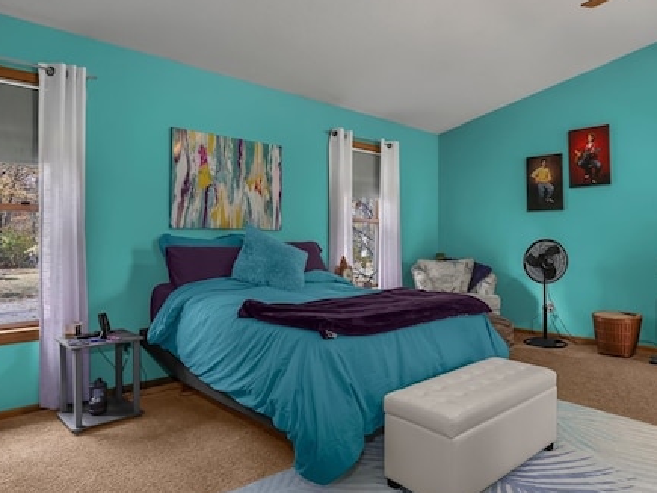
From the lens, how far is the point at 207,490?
79.9 inches

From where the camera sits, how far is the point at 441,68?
428 cm

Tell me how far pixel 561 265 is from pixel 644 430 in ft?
6.57

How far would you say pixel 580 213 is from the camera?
4675 millimetres

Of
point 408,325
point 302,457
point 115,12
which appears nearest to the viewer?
point 302,457

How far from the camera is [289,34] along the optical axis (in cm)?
348

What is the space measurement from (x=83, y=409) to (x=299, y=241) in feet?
7.23

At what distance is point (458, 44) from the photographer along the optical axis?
12.7ft

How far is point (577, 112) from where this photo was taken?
466cm

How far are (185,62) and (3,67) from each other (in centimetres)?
119

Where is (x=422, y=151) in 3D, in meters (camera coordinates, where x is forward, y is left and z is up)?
(5.84, -1.22, 1.22)

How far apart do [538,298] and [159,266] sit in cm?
394

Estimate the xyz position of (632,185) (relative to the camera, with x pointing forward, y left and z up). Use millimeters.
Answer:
(4301, -3009, 604)

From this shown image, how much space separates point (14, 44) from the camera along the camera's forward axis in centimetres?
306

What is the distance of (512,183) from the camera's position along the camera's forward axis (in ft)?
17.1

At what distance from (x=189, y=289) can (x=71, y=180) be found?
1020 millimetres

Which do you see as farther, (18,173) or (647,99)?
(647,99)

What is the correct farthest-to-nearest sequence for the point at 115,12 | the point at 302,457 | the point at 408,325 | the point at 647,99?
the point at 647,99 → the point at 115,12 → the point at 408,325 → the point at 302,457

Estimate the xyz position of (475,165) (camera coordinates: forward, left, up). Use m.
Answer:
(5.58, -1.84, 1.00)

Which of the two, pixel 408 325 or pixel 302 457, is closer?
pixel 302 457

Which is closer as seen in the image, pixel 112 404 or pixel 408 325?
pixel 408 325

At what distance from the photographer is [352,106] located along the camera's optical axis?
4873mm

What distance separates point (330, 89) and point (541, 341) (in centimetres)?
331
